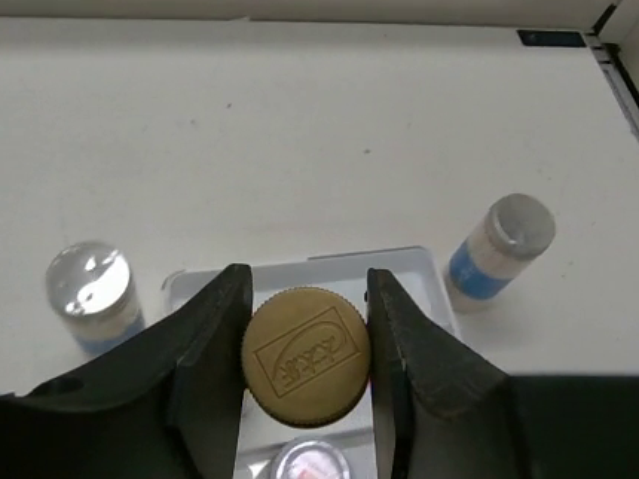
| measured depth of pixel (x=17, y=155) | 0.619 metres |
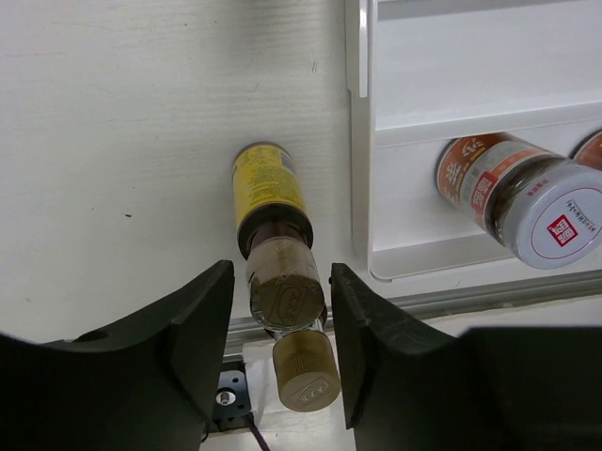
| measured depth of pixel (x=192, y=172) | 0.262 metres |
